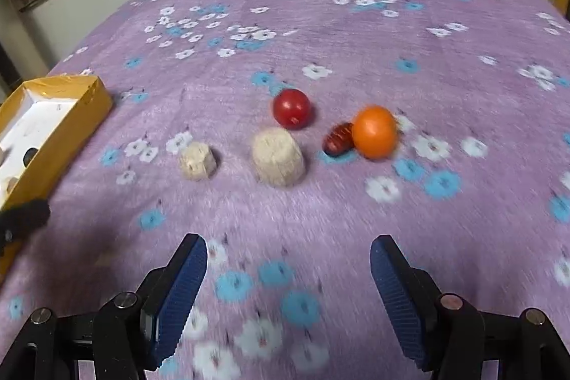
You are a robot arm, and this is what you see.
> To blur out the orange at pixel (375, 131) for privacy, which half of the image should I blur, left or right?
right
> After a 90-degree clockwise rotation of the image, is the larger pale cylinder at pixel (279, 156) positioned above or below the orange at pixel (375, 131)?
above
